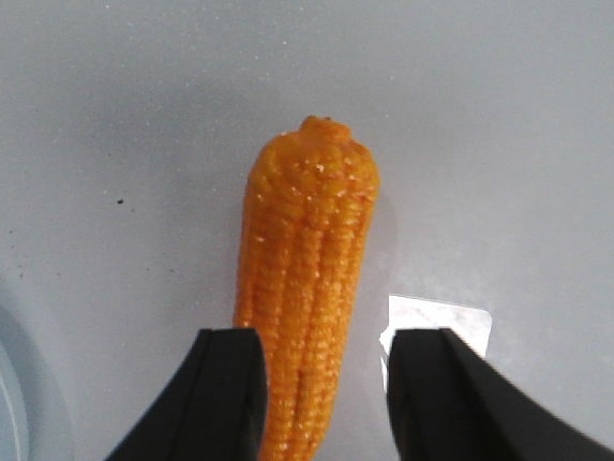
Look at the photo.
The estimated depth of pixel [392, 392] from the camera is 4.4 inches.
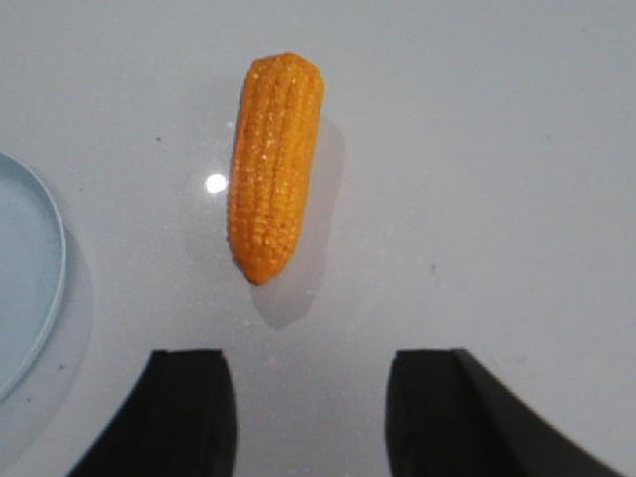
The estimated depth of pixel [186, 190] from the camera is 15.2 inches.
